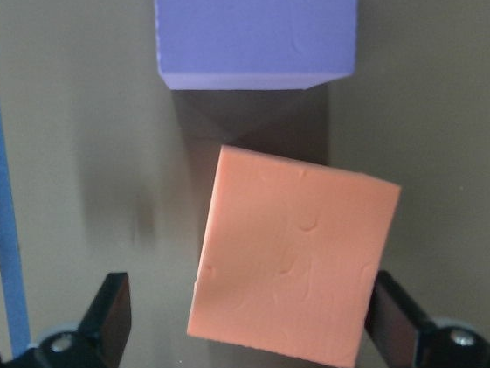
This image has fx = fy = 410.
How much should the hand move in the plane normal to the approach direction to point right at the orange block? [centimeters] Number only. Positive means right and down.
(+1.5, -2.6)
